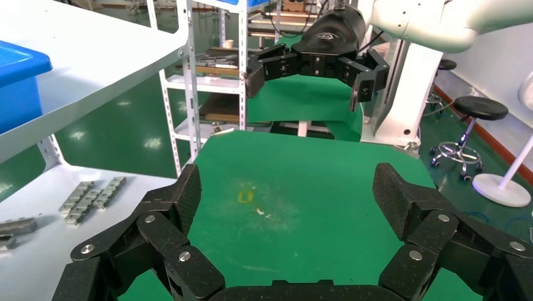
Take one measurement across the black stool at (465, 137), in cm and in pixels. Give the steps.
Real size ≈ 79.0 cm
Edges: (455, 161), (484, 97)
Size in pixels = √((484 − 455)² + (161 − 97)²) = 70 px
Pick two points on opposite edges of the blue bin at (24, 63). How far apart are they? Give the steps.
Real size ≈ 7.9 cm
Edges: (26, 48), (26, 121)
Size in pixels = 121 − 48 = 73 px
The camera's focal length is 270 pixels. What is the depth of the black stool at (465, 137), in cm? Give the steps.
Distance = focal length × real size ÷ size in pixels = 270 × 79.0 ÷ 70 = 304.7 cm
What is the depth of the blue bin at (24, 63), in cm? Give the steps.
Distance = focal length × real size ÷ size in pixels = 270 × 7.9 ÷ 73 = 29.2 cm
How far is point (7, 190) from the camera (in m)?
2.281
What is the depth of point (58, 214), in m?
0.821
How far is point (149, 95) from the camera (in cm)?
414.5
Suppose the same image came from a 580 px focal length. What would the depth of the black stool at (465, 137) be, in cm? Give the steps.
Distance = focal length × real size ÷ size in pixels = 580 × 79.0 ÷ 70 = 654.6 cm
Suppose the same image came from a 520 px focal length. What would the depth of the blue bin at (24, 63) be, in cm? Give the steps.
Distance = focal length × real size ÷ size in pixels = 520 × 7.9 ÷ 73 = 56.3 cm
